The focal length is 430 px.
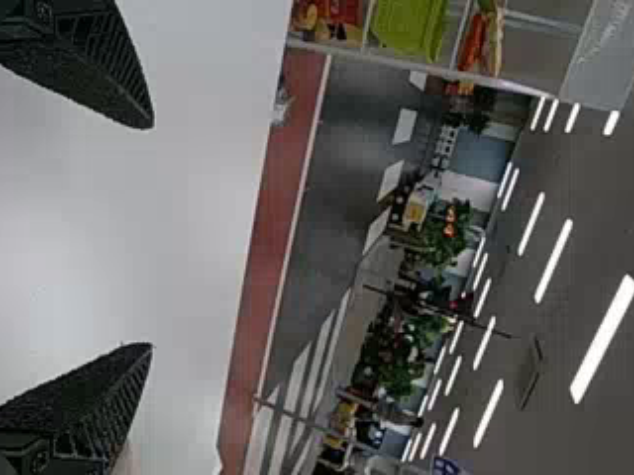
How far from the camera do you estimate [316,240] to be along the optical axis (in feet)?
14.05

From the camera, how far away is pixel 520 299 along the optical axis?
23.541 feet

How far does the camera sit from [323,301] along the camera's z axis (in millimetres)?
5344

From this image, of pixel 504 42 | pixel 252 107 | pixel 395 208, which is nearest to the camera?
pixel 252 107

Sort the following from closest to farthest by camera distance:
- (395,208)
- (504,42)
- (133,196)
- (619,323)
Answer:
(133,196) → (504,42) → (619,323) → (395,208)

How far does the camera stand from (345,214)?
200.34 inches

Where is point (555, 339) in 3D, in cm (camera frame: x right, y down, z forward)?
(284.3, 121.7, 503.9)

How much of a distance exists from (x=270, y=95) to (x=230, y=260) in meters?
0.20

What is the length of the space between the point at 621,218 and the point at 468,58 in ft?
13.33

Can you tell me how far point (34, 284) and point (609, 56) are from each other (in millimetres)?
1609

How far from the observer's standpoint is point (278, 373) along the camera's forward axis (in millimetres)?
4368

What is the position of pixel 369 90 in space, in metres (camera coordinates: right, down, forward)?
(0.539, -1.514, 4.381)

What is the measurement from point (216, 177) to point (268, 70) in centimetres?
13.4

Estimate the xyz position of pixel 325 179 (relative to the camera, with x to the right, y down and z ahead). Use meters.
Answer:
(0.083, -0.538, 3.956)

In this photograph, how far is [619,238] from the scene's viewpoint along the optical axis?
164.64 inches

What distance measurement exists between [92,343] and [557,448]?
492.9cm

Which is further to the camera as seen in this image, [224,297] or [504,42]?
[504,42]

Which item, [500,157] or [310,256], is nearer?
[310,256]

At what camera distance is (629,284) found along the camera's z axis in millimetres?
3630

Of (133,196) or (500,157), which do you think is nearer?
(133,196)

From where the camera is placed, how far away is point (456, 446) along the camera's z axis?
26.683 ft

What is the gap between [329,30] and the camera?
6.807ft

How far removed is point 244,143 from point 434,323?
32.930 ft
